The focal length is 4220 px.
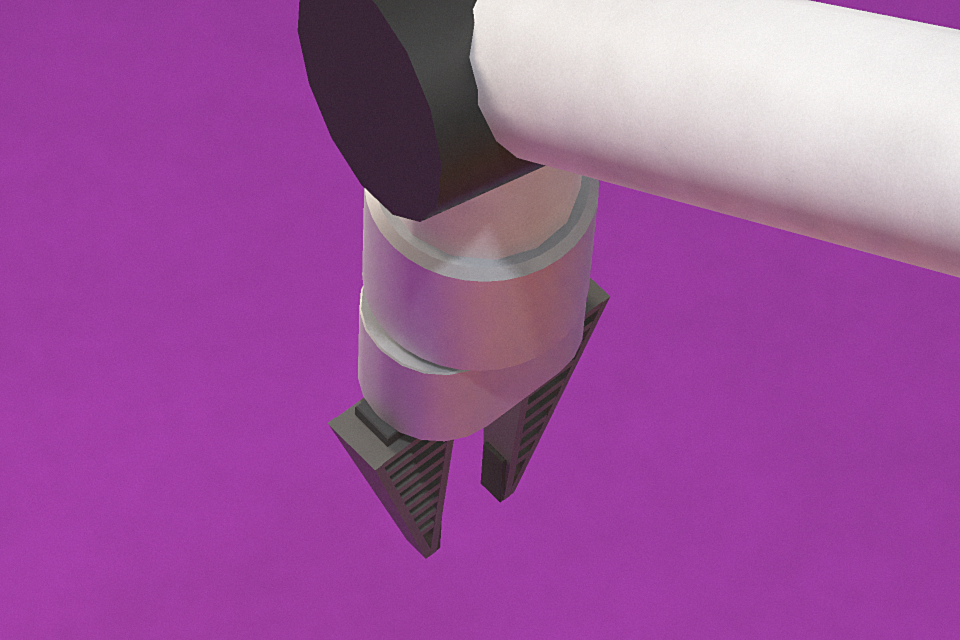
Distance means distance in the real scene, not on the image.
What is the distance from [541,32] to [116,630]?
1382mm

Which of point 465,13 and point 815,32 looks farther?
point 465,13

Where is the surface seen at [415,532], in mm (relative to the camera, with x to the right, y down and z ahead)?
(-22, 73, 1445)

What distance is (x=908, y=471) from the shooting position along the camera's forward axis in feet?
8.472

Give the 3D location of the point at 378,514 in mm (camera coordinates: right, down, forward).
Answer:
(-62, 119, 2579)

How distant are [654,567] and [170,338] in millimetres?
383

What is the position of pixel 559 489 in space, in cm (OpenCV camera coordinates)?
(4.9, 10.4, 258.8)

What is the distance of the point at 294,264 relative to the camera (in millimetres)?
2770

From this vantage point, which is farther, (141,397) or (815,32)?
(141,397)

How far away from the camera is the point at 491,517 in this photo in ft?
8.437

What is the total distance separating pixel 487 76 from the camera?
1.199 m

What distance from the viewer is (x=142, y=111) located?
2908 mm

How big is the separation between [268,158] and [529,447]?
4.620ft

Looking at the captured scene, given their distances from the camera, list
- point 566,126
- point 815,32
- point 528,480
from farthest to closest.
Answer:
1. point 528,480
2. point 566,126
3. point 815,32

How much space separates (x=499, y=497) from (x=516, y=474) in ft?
0.037

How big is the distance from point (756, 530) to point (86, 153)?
1.949ft

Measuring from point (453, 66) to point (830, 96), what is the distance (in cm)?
16.3

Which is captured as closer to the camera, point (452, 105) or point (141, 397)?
point (452, 105)

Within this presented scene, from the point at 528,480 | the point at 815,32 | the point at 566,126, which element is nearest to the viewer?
the point at 815,32

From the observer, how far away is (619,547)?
254.5 cm

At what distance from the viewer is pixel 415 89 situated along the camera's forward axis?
1.202 m

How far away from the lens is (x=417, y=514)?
1.433 m

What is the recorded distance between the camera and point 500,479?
1.474 meters
